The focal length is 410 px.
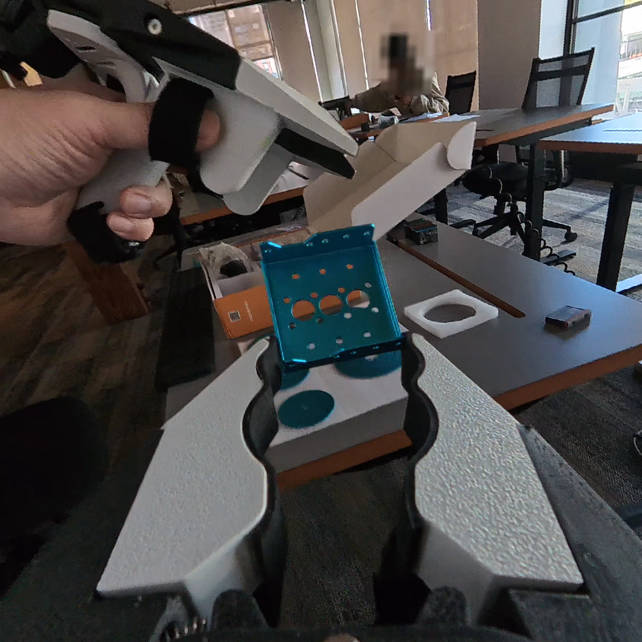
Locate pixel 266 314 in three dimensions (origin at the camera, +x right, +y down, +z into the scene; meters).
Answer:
(-0.102, -0.008, 0.817)

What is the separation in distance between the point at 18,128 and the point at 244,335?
633 mm

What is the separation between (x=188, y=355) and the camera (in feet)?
2.485

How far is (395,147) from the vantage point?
1.114 meters

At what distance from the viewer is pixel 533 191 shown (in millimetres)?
2215

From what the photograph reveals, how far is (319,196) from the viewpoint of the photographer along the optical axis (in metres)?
1.103

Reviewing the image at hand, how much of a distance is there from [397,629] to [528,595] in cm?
2.2

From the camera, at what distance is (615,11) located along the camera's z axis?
3605 mm

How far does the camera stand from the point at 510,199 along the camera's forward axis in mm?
2467

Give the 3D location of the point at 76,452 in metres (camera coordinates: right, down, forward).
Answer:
(-0.590, 0.325, 1.015)

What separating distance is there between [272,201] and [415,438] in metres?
1.845

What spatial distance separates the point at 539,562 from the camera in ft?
0.192

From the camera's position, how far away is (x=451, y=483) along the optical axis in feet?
0.243

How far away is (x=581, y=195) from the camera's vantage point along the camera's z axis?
3407mm

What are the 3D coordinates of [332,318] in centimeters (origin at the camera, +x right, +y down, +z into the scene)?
(0.5, 0.0, 15.4)

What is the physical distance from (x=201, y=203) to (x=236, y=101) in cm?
190.9

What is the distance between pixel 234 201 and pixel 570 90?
9.471 ft
